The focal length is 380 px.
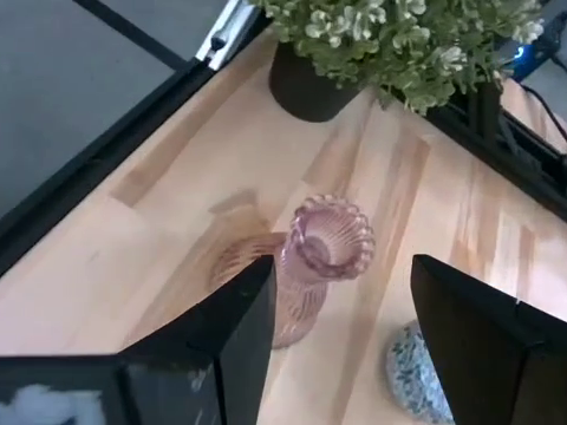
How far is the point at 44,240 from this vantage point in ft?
0.663

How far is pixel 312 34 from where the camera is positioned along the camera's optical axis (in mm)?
167

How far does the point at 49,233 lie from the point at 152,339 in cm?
17.1

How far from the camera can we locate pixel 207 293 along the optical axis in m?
0.218

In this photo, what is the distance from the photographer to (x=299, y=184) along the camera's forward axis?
275mm

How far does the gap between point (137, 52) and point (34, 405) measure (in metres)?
1.490

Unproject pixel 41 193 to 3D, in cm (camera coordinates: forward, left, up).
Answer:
(21.1, 12.6, 1.0)

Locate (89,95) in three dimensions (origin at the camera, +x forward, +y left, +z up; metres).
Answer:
(1.202, 0.582, 0.355)

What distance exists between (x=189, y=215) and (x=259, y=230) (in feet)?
0.143

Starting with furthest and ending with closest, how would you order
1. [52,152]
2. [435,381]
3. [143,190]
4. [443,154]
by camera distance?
[52,152]
[443,154]
[143,190]
[435,381]

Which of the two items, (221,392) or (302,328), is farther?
(302,328)

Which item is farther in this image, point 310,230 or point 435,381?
point 435,381

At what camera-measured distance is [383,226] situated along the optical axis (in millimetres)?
287

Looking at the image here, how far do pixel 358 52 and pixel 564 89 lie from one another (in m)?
3.089

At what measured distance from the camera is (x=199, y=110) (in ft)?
0.892

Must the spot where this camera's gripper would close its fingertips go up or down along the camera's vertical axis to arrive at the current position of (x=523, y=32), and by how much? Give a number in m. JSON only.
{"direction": "up", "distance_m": 0.101}

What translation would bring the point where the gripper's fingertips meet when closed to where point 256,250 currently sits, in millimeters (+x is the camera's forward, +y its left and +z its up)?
(109, 34, -4)

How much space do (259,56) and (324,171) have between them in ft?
0.373

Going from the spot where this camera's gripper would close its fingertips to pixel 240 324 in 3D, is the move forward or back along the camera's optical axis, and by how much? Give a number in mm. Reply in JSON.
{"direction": "back", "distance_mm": 38}

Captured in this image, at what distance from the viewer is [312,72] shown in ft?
0.871

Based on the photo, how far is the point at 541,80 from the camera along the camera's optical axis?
94.31 inches

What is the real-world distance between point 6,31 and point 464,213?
142.3 centimetres

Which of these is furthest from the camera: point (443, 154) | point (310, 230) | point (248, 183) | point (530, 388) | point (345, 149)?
point (443, 154)

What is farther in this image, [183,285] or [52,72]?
[52,72]

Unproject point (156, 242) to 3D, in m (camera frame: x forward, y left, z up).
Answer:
(0.221, 0.070, -0.017)

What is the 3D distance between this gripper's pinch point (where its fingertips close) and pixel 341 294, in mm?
146

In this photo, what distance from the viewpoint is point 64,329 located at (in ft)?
0.617
